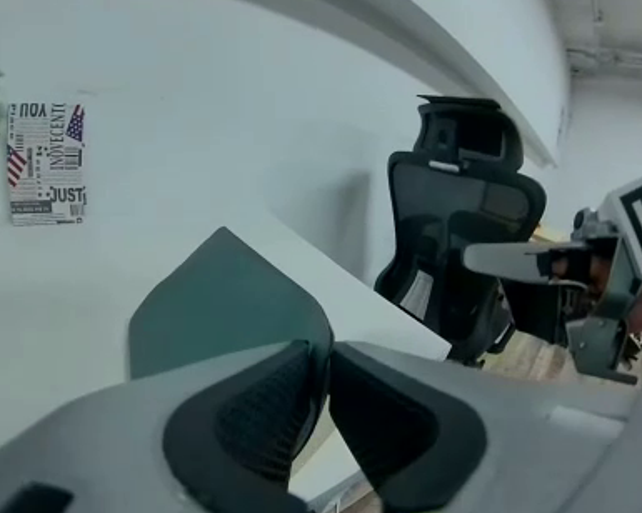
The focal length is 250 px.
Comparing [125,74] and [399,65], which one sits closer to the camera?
[125,74]

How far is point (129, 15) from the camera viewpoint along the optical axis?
1.038 ft

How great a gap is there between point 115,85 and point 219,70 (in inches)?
9.83

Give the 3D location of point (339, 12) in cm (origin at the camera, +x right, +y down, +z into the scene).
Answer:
(6.2, -76.8, 57.6)

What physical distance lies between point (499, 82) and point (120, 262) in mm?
1804

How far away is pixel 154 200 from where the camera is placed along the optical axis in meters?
0.542

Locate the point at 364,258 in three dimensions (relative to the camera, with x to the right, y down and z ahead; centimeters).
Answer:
(19.2, 1.3, 110.9)

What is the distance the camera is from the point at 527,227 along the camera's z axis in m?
0.531

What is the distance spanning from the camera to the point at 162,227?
1.898ft

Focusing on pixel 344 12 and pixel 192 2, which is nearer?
pixel 192 2

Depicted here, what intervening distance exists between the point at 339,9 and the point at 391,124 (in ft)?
1.530

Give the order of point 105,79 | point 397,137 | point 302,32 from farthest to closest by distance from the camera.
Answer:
point 397,137
point 302,32
point 105,79

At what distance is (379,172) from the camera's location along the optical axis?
954 millimetres

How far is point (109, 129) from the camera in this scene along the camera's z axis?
0.413m

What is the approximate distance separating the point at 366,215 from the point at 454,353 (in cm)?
60.8

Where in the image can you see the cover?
[220,297]

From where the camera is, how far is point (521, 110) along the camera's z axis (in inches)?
50.57

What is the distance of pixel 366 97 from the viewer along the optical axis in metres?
0.773
